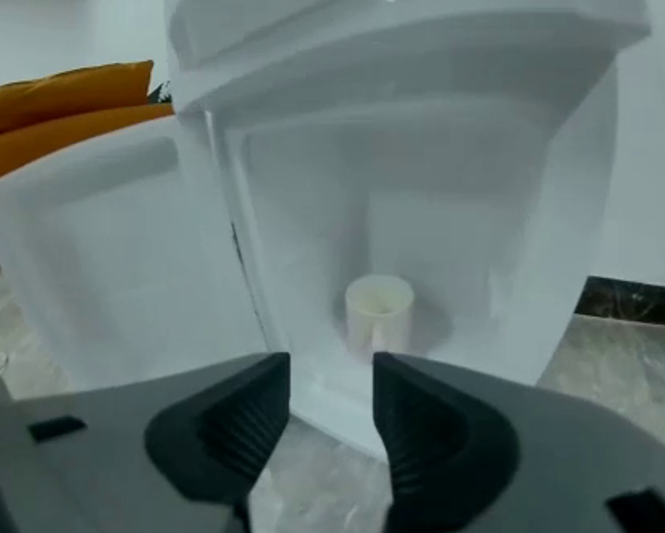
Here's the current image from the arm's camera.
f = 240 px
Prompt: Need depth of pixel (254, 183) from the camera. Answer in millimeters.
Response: ~212 mm.

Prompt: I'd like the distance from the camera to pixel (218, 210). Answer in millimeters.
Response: ~220 mm.

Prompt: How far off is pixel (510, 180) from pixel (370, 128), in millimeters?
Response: ~170 mm.

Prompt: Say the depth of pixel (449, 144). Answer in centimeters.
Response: ~23.4 cm.

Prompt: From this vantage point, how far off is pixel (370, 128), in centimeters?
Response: ~26.1 cm.

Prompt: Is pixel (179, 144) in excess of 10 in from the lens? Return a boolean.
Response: False

